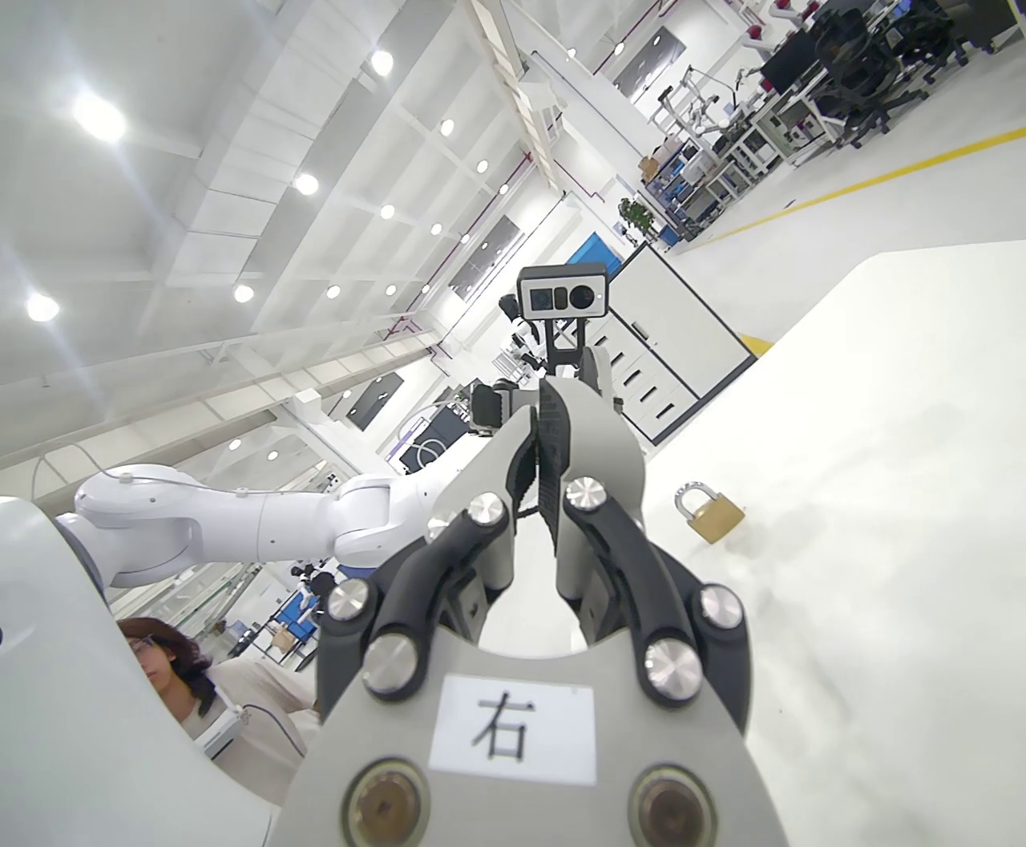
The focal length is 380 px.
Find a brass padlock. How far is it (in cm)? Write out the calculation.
Position in the image: (714, 519)
Edge pixels: (690, 525), (720, 493)
Apparent size = sqrt((720 - 690)^2 + (525 - 493)^2) = 44 px
Actual size: about 4.2 cm
Distance = focal length * actual size / apparent size = 380 * 4.2 / 44 = 36.3 cm
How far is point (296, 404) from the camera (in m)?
4.92
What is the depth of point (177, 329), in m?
3.59
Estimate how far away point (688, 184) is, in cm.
522.3
